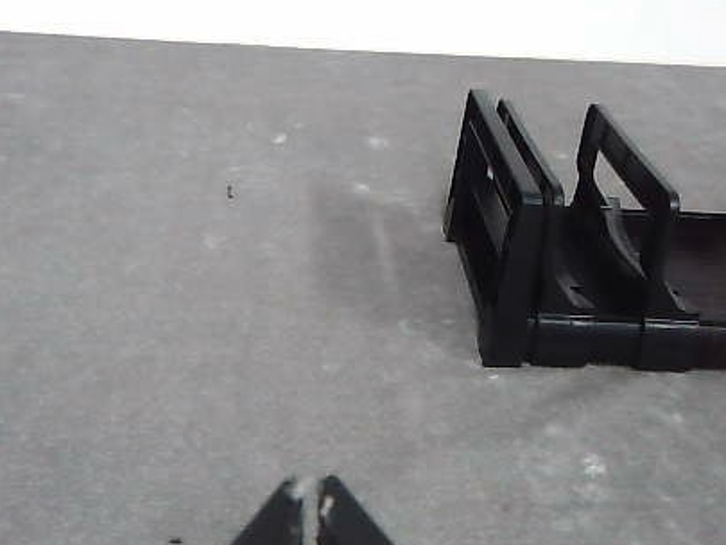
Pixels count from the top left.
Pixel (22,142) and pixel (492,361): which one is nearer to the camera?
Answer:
I'd say pixel (492,361).
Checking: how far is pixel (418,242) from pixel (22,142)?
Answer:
0.256 m or so.
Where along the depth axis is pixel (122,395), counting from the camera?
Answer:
About 0.307 m.
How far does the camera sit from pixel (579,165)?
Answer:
0.426 m or so.
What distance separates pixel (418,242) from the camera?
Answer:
The camera is 0.432 m from pixel (418,242).
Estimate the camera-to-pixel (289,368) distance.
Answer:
About 0.330 m from the camera.
